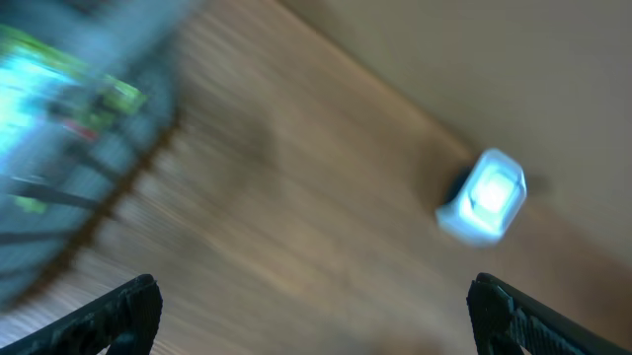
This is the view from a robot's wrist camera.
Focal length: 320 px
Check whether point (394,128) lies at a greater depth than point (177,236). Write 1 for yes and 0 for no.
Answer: 1
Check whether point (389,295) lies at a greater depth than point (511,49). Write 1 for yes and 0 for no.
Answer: 1
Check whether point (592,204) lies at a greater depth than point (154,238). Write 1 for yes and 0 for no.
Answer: 1
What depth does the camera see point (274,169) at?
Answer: Point (274,169) sits 47.3 centimetres from the camera.
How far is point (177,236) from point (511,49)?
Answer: Point (511,49) lies at a distance from point (177,236) of about 49.0 centimetres.
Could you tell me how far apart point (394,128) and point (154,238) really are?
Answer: The real-world distance between point (394,128) and point (154,238) is approximately 40.7 centimetres.
